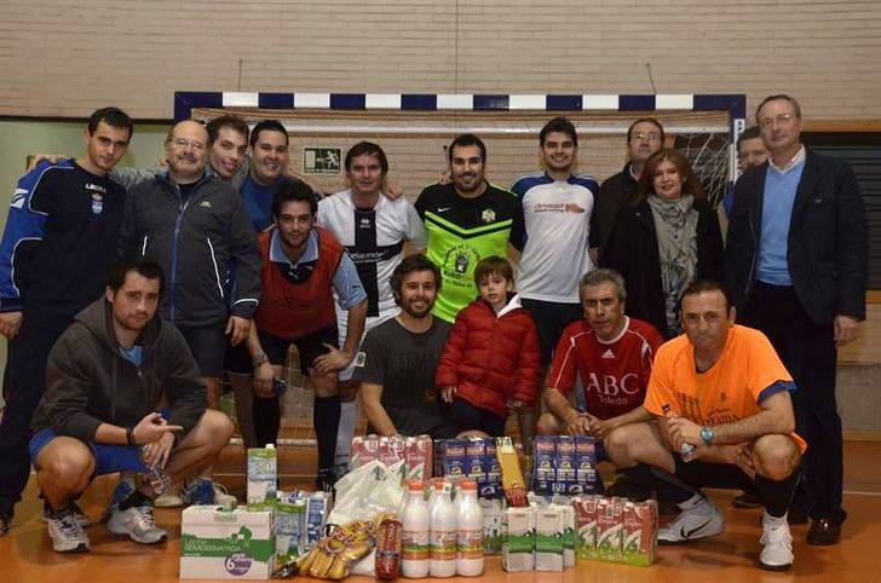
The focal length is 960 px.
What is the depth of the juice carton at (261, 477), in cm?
455.9
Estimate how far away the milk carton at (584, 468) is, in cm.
498.8
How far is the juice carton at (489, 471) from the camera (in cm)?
496.9
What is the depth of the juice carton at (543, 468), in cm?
500.4
